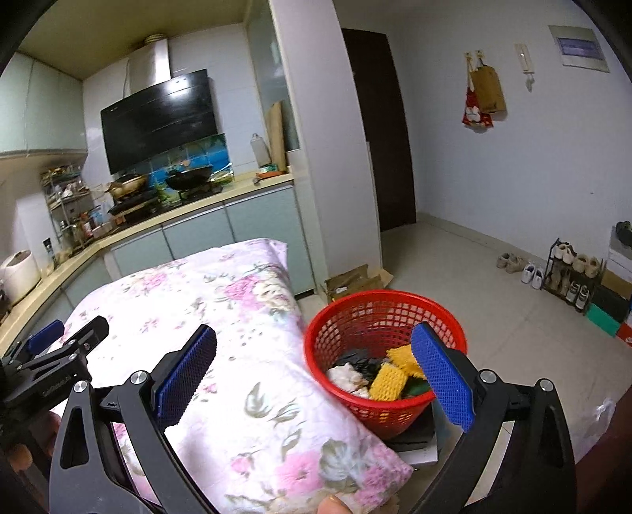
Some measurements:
[INFO] the point at 226,158 camera distance: 155.6cm
[INFO] depth to the point at 309,93: 85.8cm
[INFO] the point at 202,257 observed depth: 60.4cm
[INFO] spatial distance the point at 414,151 to the point at 202,257: 220.2cm
[INFO] dist the point at 309,93 to the point at 226,158: 92.2cm
[INFO] the point at 414,151 depth value: 206.1cm
[INFO] sensor-to-point at 117,261 distance: 102.8cm
